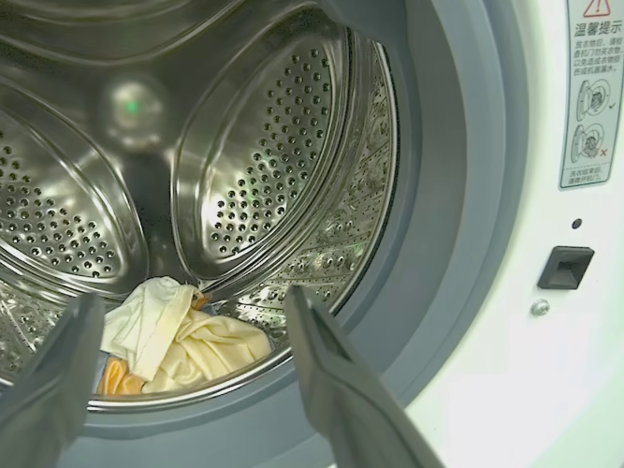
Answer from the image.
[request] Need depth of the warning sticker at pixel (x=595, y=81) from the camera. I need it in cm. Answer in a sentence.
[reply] The z-distance from the camera to the warning sticker at pixel (x=595, y=81) is 20.1 centimetres.
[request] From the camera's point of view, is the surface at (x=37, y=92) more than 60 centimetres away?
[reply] no
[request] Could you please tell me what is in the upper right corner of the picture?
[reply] It is a label with a warning triangle, Chinese text and small diagrams.
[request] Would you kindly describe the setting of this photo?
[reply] It looks into the open metal drum of a front-loading washing machine.
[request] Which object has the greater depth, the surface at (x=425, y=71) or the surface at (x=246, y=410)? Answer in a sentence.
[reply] Between the surface at (x=425, y=71) and the surface at (x=246, y=410), the object deeper in the scene is the surface at (x=246, y=410).
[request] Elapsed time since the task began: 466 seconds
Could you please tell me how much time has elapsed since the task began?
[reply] 466 seconds.
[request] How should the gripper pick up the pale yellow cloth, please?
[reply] Please pinch a loose fold gently and lift it slowly so that it doesn't snag or tear.
